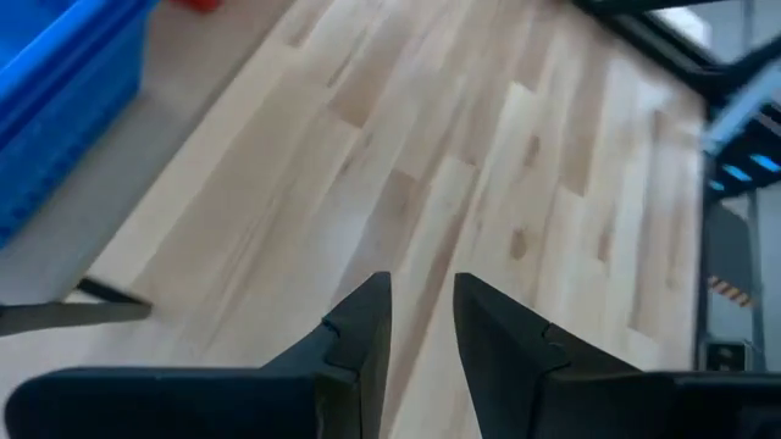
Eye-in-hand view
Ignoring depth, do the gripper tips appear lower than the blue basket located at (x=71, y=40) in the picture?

Yes.

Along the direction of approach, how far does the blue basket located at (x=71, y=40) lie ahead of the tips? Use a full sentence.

Looking down the gripper's axis, the fingertips are behind the blue basket located at (x=71, y=40) by 2.5 cm.

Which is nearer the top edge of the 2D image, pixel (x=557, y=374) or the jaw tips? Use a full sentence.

The jaw tips are closer to the top edge than pixel (x=557, y=374).

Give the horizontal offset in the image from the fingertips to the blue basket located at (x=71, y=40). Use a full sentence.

Measured left/right from the fingertips, the blue basket located at (x=71, y=40) sits 10.1 cm to the left.

